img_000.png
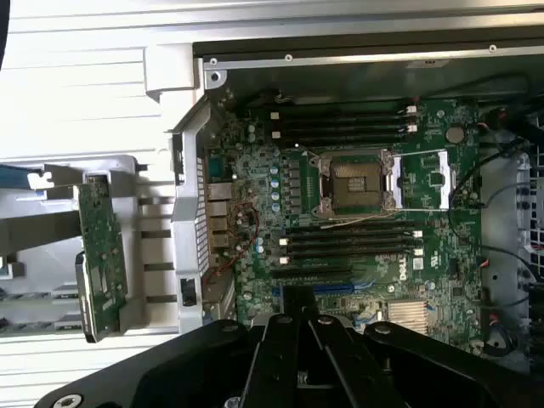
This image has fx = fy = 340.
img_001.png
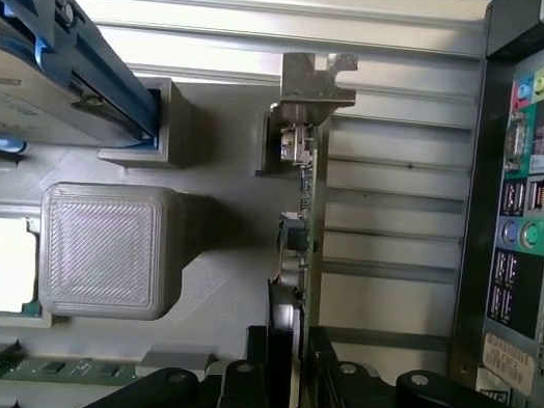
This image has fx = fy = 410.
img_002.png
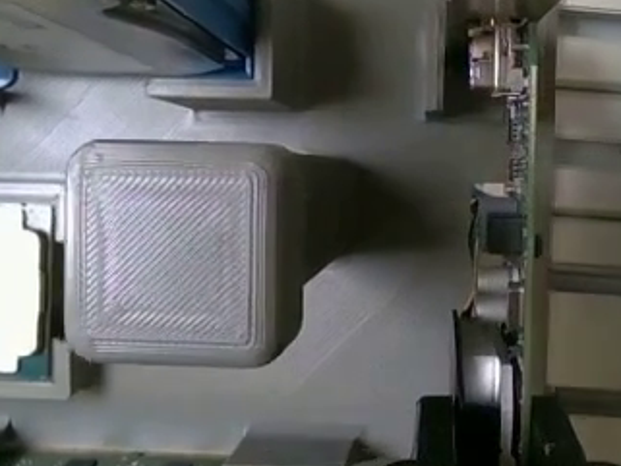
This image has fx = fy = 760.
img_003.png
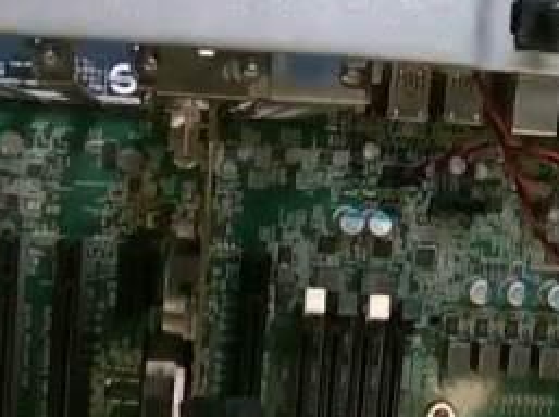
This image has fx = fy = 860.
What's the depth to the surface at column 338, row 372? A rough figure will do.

~29 cm

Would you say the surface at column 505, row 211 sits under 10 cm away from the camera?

Nope

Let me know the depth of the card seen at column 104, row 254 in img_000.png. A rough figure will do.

~34 cm

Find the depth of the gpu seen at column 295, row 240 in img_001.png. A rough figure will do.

~15 cm

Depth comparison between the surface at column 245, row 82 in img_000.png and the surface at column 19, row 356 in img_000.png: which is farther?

The surface at column 19, row 356 in img_000.png

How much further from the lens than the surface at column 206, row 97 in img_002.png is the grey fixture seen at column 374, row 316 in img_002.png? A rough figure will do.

~3 cm

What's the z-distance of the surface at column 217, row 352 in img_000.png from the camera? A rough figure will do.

~9 cm

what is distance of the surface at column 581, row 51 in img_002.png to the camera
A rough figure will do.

~23 cm

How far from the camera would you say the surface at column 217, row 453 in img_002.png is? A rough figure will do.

~25 cm

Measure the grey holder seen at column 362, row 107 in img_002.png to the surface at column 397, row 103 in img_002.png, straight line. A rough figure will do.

~1 cm

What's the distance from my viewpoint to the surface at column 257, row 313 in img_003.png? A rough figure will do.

~29 cm

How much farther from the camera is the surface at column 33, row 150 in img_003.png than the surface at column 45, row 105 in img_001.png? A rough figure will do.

14 cm

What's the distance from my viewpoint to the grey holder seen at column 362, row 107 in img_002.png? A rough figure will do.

~24 cm

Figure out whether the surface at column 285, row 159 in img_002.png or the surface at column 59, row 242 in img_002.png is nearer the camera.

The surface at column 285, row 159 in img_002.png

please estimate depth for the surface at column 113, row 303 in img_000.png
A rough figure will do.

~35 cm

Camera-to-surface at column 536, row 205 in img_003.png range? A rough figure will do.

~30 cm

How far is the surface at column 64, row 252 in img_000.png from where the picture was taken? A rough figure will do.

~39 cm

